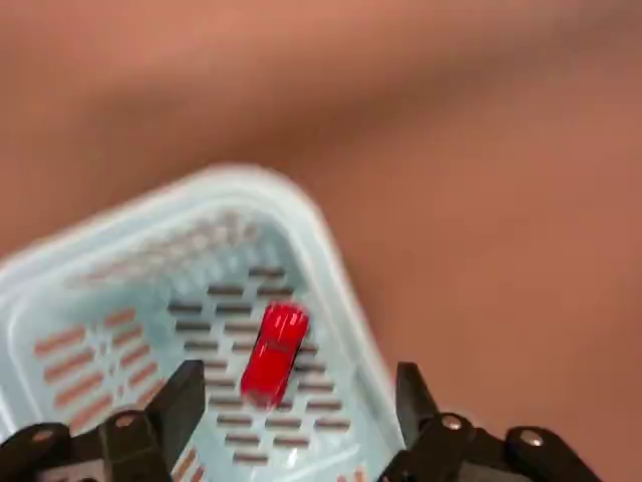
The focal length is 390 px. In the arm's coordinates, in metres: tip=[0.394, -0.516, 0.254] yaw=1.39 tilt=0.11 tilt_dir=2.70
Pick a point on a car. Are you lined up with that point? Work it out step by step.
Car: pixel (273, 351)
Where the gripper would land: (312, 291)
Error right in the image ≈ -0.036 m
Error up in the image ≈ -0.051 m
Image right, in the arm's axes = (cos(yaw), sin(yaw)) = (cos(1.39), sin(1.39)) = (0.180, 0.984)
Image up, in the arm's axes = (-sin(yaw), cos(yaw)) = (-0.984, 0.180)
Move = error right * image right + error up * image up = -0.036 * (0.180, 0.984) + (-0.051) * (-0.984, 0.180) = (0.044, -0.045) m
Target = tip + move = (0.394, -0.516) + (0.044, -0.045) = (0.438, -0.561) m
Distance to move = sqrt(0.044^2 + (-0.045)^2) = 0.063 m
Lined up (within 0.02 m)? 0.063 >= 0.02, so no
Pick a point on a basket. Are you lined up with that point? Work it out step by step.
Basket: pixel (331, 261)
Where the gripper would land: (312, 291)
Error right in the image ≈ 0.015 m
Error up in the image ≈ 0.040 m
Image right, in the arm's axes = (cos(yaw), sin(yaw)) = (cos(1.39), sin(1.39)) = (0.180, 0.984)
Image up, in the arm's axes = (-sin(yaw), cos(yaw)) = (-0.984, 0.180)
Move = error right * image right + error up * image up = 0.015 * (0.180, 0.984) + 0.040 * (-0.984, 0.180) = (-0.037, 0.022) m
Target = tip + move = (0.394, -0.516) + (-0.037, 0.022) = (0.357, -0.494) m
Distance to move = sqrt((-0.037)^2 + 0.022^2) = 0.043 m
Lined up (within 0.02 m)? 0.043 >= 0.02, so no
